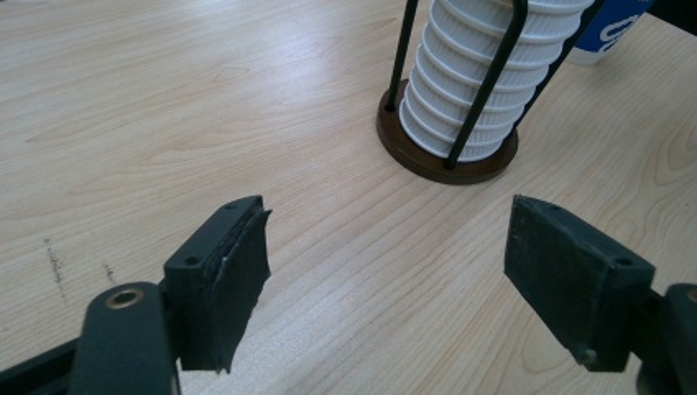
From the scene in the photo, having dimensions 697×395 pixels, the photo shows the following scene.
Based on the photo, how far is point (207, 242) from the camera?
0.243 ft

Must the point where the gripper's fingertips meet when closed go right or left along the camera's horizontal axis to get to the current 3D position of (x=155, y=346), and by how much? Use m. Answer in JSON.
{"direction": "left", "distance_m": 0.039}

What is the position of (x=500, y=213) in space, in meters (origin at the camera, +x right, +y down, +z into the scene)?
(0.101, 0.010, 0.237)

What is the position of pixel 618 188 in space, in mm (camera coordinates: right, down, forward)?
(202, -7, 264)

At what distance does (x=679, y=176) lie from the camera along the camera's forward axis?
27.9cm

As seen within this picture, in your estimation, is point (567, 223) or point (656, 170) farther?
point (656, 170)

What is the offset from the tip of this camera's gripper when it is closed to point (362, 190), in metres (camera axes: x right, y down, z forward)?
(-0.001, -0.013, 0.122)

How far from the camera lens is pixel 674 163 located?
28.8 centimetres

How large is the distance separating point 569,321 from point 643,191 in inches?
10.16

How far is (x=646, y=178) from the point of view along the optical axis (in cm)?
27.4

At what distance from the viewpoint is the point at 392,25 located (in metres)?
0.359

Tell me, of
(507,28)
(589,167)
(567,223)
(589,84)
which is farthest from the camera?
(589,84)

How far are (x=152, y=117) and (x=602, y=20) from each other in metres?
0.389

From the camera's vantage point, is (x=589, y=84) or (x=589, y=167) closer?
(x=589, y=167)

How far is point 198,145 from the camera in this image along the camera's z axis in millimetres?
240

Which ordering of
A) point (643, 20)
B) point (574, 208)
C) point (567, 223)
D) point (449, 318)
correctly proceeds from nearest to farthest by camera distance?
1. point (567, 223)
2. point (449, 318)
3. point (574, 208)
4. point (643, 20)

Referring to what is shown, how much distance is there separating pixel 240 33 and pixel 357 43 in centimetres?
10.6

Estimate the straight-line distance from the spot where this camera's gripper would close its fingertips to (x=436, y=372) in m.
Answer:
0.106

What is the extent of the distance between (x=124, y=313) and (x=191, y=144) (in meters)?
0.201

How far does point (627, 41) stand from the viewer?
40.0 cm

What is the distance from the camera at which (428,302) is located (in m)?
0.196

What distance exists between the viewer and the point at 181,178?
0.734ft

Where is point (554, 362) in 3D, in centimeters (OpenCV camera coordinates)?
(10.7, 8.6, 18.4)

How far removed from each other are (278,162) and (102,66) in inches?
6.58

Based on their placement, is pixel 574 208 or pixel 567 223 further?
pixel 574 208

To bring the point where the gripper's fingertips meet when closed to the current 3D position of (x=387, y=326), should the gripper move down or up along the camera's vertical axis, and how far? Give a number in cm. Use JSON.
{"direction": "down", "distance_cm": 6.0}

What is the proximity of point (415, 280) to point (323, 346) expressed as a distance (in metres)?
0.063
